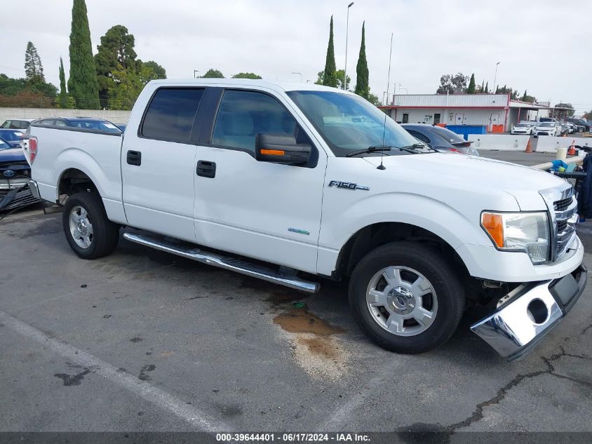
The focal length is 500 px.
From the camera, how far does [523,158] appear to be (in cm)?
2263

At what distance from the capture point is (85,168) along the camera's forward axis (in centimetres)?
551

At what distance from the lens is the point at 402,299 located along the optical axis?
3597 mm

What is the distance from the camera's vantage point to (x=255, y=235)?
4231mm

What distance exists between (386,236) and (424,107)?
57719mm

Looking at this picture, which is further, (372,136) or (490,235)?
(372,136)

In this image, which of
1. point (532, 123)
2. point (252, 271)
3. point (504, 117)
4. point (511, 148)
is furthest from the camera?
point (504, 117)

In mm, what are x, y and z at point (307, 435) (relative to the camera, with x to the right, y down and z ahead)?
(65, 1196, 2799)

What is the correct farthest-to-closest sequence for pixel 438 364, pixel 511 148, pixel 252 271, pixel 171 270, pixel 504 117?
pixel 504 117, pixel 511 148, pixel 171 270, pixel 252 271, pixel 438 364

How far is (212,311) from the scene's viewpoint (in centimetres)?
449

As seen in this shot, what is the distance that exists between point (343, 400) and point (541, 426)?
1.16 meters

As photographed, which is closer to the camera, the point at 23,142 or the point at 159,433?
the point at 159,433

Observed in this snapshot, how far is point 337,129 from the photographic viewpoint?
412 cm

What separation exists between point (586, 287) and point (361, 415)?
349 cm

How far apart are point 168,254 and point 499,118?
192 ft

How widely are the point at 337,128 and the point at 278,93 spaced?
0.60 m

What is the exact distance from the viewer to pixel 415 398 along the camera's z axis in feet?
10.4

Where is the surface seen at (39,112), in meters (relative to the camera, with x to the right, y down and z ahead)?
(-16.15, -6.89, 31.43)

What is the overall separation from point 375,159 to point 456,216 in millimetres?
830

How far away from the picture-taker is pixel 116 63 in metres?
64.5

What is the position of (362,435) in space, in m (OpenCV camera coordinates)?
(0.37, 1.20, 2.80)

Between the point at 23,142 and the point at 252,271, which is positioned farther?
the point at 23,142

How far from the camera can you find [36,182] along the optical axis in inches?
246
